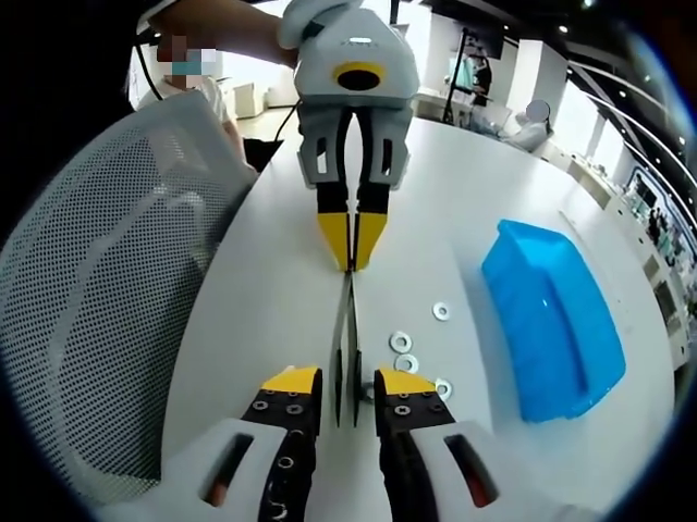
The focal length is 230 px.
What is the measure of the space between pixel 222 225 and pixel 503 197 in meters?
0.410

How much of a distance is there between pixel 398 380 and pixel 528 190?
48.3 cm

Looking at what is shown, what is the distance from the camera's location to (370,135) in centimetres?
14.4

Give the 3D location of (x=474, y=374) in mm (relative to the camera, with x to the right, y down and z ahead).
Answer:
(85, 76, 131)

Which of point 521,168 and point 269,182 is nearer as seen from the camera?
point 269,182

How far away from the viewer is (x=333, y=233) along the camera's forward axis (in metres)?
0.163

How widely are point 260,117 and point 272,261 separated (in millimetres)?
4096

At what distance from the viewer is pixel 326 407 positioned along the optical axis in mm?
115

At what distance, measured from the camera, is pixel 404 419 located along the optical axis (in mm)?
64

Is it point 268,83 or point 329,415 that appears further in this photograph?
point 268,83

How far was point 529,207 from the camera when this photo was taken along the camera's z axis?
0.305 metres

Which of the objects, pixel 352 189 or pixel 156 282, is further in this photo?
pixel 352 189

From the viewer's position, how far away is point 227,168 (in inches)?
9.02

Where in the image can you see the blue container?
(550, 315)

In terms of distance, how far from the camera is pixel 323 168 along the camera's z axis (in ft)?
0.500

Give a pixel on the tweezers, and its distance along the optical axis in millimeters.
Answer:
(346, 326), 152 millimeters

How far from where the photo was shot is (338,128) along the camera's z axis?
141mm

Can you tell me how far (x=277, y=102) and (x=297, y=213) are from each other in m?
4.578

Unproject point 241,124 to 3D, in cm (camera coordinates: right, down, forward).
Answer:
(-174.8, -225.6, 285.4)
